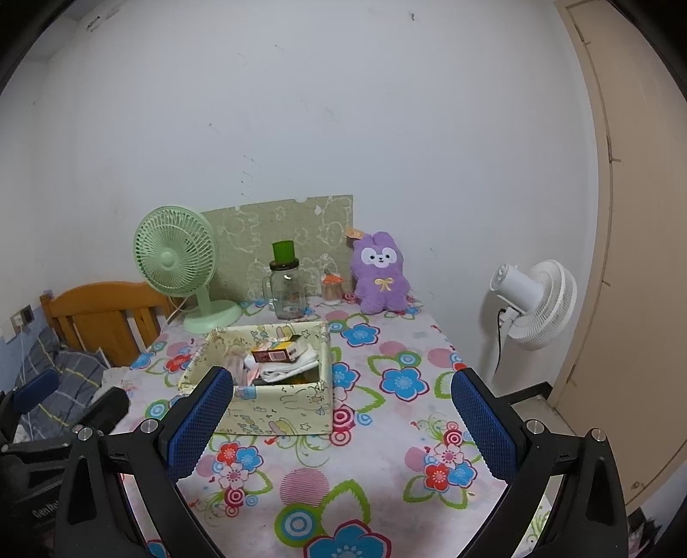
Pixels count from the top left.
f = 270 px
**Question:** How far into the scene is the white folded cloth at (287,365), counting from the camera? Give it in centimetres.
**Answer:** Estimated at 35.8 centimetres.

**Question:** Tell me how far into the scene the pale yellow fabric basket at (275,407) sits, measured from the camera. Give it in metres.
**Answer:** I'd estimate 0.296 metres.

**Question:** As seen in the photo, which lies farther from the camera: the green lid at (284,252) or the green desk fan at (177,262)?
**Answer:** Probably the green lid.

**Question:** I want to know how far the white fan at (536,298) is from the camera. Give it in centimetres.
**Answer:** It's about 61.8 centimetres away.

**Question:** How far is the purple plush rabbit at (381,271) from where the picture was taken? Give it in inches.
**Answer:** Somewhere near 25.4 inches.

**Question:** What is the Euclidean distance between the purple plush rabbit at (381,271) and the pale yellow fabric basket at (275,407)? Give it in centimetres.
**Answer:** They're about 43.6 centimetres apart.

